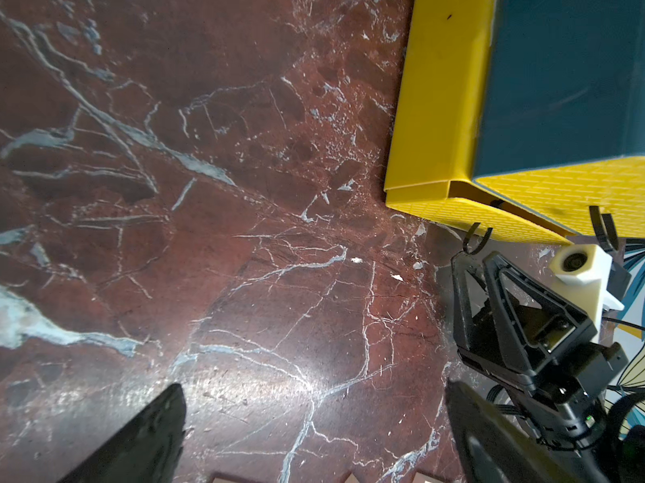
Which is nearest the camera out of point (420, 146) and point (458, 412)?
point (458, 412)
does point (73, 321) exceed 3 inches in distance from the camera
yes
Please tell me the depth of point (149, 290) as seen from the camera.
~5.9 inches
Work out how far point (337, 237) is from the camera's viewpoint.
~8.4 inches
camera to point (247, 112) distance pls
~6.8 inches
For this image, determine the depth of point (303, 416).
~8.1 inches
